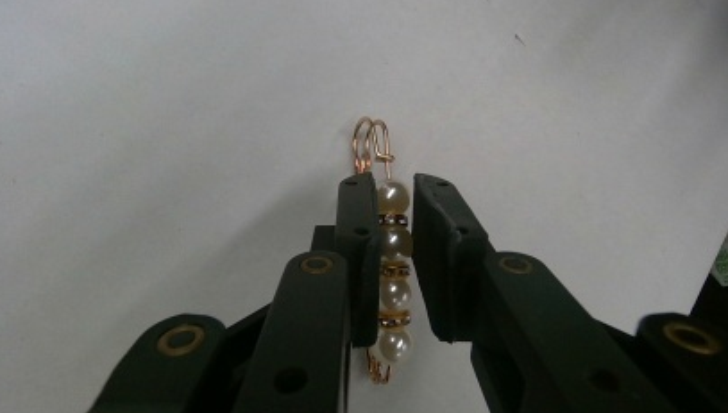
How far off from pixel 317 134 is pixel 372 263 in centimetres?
5.2

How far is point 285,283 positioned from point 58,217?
6.8cm

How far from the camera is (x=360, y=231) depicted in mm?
83

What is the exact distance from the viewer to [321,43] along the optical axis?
12.2 centimetres

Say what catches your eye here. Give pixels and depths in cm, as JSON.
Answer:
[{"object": "copper-coloured hooks", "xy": [372, 143], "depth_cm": 12.1}, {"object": "pearl earring", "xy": [392, 265], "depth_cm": 9.9}]

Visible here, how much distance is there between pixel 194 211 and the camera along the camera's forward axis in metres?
0.104

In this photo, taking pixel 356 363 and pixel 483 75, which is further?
pixel 483 75

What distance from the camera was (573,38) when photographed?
15.3 cm

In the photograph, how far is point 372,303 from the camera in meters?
0.084

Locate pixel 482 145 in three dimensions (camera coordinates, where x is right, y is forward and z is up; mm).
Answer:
(41, 133, 21)

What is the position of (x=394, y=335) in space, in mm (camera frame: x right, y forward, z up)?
(7, 95, -31)

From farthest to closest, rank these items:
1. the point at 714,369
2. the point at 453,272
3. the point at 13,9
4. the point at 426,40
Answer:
the point at 426,40 > the point at 13,9 > the point at 453,272 > the point at 714,369

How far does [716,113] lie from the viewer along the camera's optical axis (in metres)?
0.169

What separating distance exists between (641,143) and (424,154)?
0.096 metres

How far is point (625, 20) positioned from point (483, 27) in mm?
72

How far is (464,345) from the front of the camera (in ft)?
0.392

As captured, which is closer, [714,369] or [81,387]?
[714,369]

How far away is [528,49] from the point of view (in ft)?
0.478
